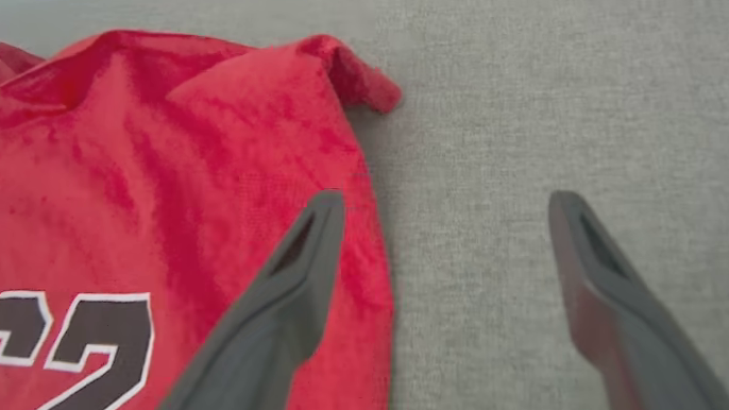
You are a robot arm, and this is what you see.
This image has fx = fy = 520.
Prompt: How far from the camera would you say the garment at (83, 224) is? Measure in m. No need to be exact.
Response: 0.24m

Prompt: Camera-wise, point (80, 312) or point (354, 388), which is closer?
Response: Point (354, 388)

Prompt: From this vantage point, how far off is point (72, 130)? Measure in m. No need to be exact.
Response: 0.27m

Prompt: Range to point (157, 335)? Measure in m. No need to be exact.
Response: 0.20m

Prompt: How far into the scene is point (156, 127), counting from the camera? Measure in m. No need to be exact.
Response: 0.24m

